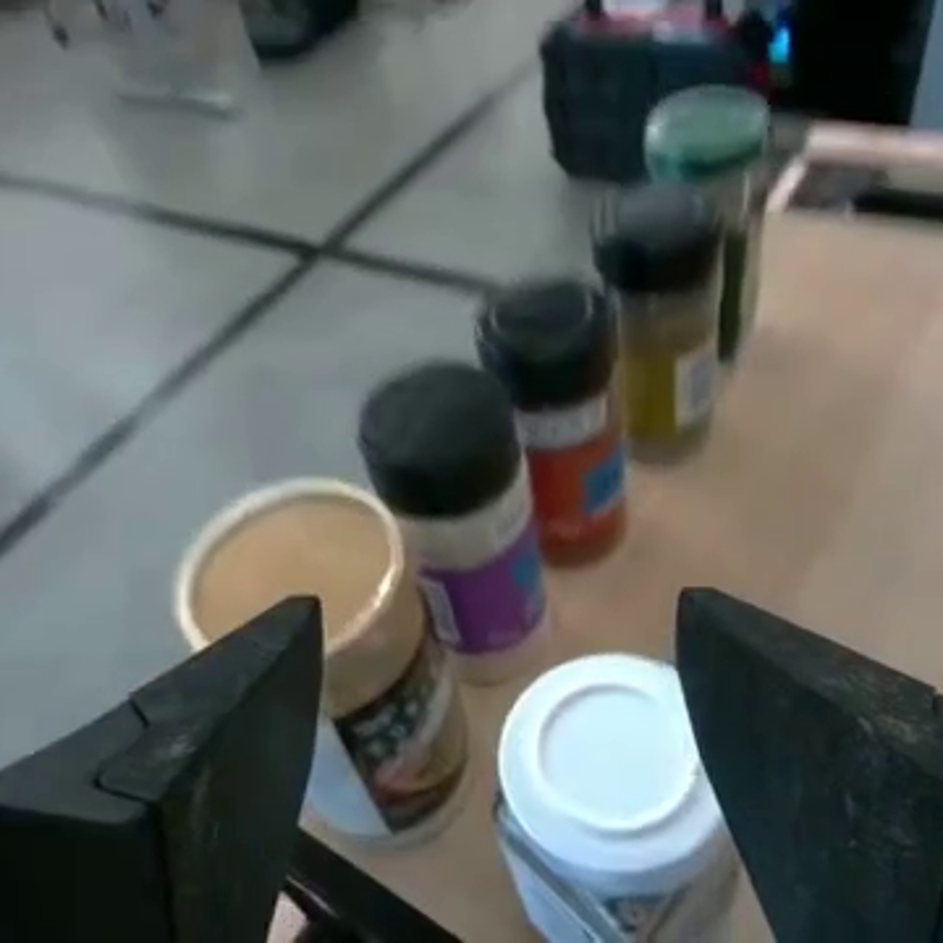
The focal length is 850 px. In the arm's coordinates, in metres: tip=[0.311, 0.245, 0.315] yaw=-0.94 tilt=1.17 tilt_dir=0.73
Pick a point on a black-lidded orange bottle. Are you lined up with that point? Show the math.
Black-lidded orange bottle: pixel (548, 323)
Where the gripper would land, going straight down: (559, 846)
Error right in the picture ≈ 0.015 m
Error up in the picture ≈ 0.158 m
Picture right, in the arm's axes = (cos(yaw), sin(yaw)) = (cos(-0.94), sin(-0.94)) = (0.590, -0.808)
Picture up, in the arm's axes = (-sin(yaw), cos(yaw)) = (0.808, 0.590)
Move = error right × picture right + error up × picture up = 0.015 × (0.590, -0.808) + 0.158 × (0.808, 0.590) = (0.137, 0.081) m
Goal = tip + move = (0.311, 0.245) + (0.137, 0.081) = (0.448, 0.326) m
Distance to move = √(0.137² + 0.081²) = 0.159 m
Lined up (within 0.02 m)? 0.159 ≥ 0.02, so no
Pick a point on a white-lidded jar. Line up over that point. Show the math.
White-lidded jar: pixel (611, 823)
Where the gripper would land, going straight down: (559, 846)
Error right in the picture ≈ 0.010 m
Error up in the picture ≈ 0.002 m
Picture right, in the arm's axes = (cos(yaw), sin(yaw)) = (cos(-0.94), sin(-0.94)) = (0.590, -0.808)
Picture up, in the arm's axes = (-sin(yaw), cos(yaw)) = (0.808, 0.590)
Move = error right × picture right + error up × picture up = 0.010 × (0.590, -0.808) + 0.002 × (0.808, 0.590) = (0.008, -0.007) m
Goal = tip + move = (0.311, 0.245) + (0.008, -0.007) = (0.319, 0.238) m
Distance to move = √(0.008² + (-0.007)²) = 0.011 m
Lined up already (within 0.02 m)? 0.011 < 0.02, so yes
